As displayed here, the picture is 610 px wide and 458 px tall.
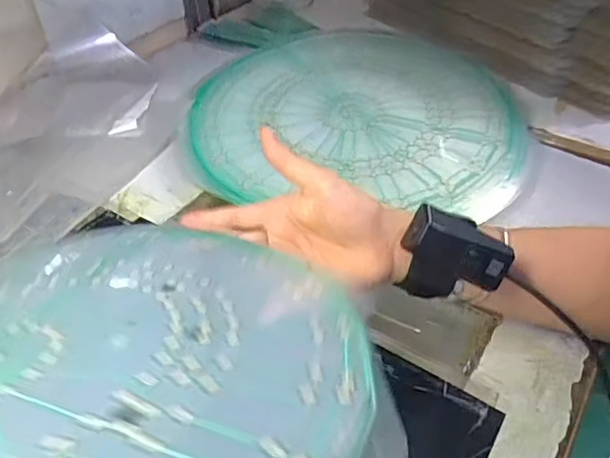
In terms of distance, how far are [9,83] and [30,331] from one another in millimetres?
445

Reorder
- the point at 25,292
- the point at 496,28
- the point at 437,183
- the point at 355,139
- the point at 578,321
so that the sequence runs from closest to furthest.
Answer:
1. the point at 25,292
2. the point at 578,321
3. the point at 437,183
4. the point at 355,139
5. the point at 496,28

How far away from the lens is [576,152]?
1.883 ft

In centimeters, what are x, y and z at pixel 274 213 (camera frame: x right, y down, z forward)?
(-2.2, -1.2, 41.0)

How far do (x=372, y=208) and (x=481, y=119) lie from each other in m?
0.27

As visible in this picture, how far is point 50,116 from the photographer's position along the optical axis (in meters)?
0.63

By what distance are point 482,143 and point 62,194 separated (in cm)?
42.4

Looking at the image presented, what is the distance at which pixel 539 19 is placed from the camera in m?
0.65

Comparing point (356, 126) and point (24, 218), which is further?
point (356, 126)

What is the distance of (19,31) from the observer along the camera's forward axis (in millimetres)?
615

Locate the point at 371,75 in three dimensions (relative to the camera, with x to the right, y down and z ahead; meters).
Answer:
(0.082, -0.189, 0.673)

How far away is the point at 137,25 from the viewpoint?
0.73 metres

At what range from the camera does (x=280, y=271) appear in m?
0.33

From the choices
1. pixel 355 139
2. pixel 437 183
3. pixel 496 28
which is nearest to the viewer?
pixel 437 183

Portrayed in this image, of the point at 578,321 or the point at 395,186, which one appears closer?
the point at 578,321

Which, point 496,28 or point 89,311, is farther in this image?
point 496,28

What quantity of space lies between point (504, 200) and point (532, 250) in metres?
0.13

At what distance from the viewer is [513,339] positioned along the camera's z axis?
41.7cm

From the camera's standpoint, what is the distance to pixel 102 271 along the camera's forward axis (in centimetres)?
34.4

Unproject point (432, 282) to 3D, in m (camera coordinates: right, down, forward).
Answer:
(0.088, 0.037, 0.382)

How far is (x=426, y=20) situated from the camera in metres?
0.78

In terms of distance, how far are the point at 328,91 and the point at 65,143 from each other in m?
0.30

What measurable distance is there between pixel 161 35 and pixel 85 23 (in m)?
0.10
